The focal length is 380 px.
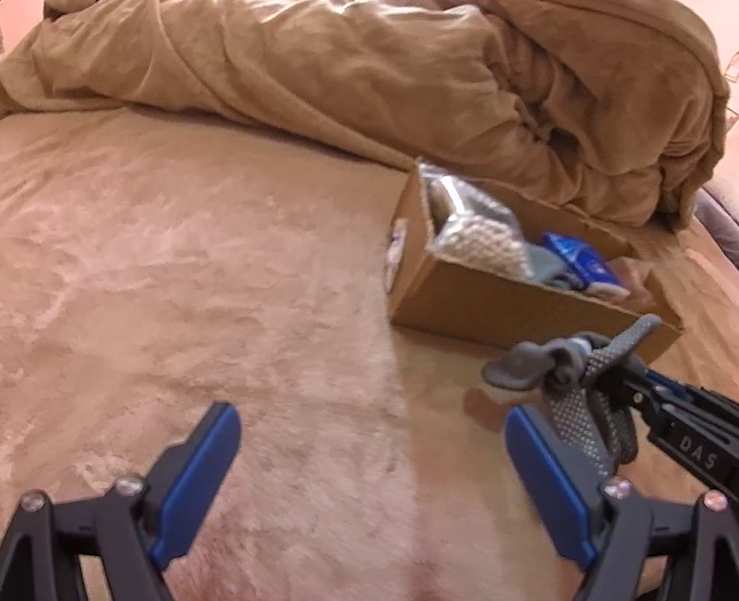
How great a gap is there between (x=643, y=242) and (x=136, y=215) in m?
0.729

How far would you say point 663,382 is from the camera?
175 millimetres

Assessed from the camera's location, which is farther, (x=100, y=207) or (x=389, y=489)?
(x=100, y=207)

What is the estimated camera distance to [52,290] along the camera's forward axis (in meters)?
0.196

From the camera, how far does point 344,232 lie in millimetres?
314

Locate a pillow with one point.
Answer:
(737, 243)

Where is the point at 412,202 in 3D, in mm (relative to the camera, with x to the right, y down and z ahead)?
(31, -71, 271)

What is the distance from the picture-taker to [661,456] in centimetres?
23.7

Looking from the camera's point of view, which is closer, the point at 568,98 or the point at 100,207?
the point at 100,207

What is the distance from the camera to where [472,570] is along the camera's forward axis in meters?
0.164

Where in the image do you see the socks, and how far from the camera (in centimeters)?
[577, 392], 17.6 centimeters

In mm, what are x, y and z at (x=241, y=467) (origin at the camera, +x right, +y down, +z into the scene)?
(-64, 83, 170)

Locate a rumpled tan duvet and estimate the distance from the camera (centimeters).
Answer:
(372, 74), 36.7 centimeters

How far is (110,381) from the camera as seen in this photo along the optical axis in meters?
0.176

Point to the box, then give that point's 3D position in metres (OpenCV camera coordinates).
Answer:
(497, 304), at (0.078, 0.002, 0.226)

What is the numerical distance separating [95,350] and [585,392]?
27.9cm

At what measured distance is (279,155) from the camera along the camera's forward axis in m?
0.388

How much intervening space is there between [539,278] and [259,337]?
0.610 ft

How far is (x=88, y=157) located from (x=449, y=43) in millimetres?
416

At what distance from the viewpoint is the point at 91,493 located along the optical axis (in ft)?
0.442

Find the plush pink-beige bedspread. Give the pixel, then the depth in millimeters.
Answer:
(123, 293), 215 millimeters

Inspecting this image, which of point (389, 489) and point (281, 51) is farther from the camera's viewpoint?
point (281, 51)
